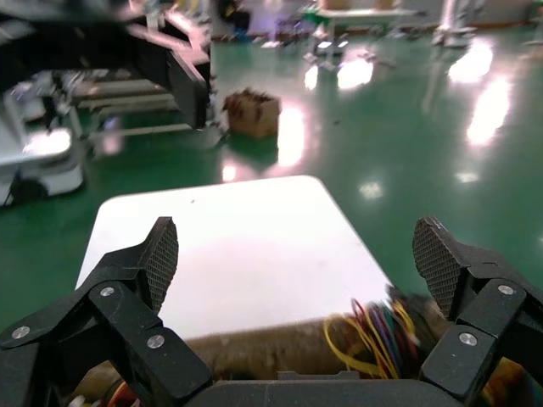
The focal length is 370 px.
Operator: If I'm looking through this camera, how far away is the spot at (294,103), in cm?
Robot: about 352.3 centimetres
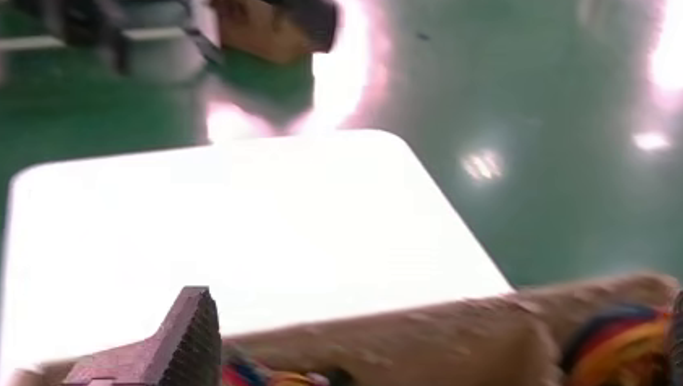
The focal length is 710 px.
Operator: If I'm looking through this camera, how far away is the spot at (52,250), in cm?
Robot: about 88.7 centimetres
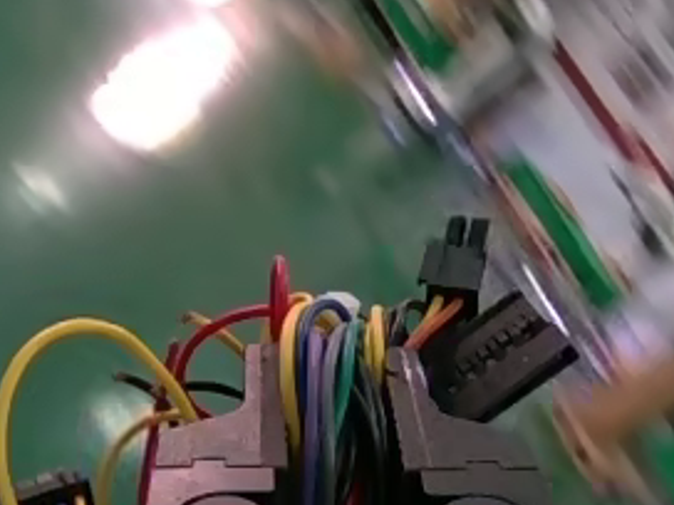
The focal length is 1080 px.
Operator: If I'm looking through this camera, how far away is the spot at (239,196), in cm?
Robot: about 400.2 centimetres
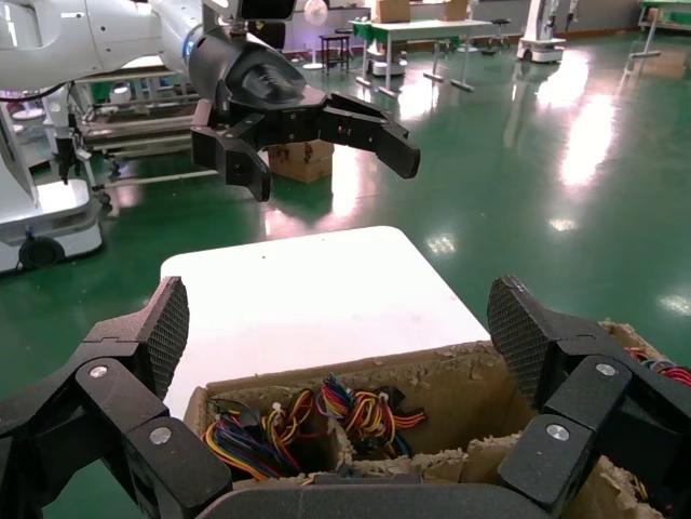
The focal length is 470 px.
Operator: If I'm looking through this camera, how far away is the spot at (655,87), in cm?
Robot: about 466.0 centimetres
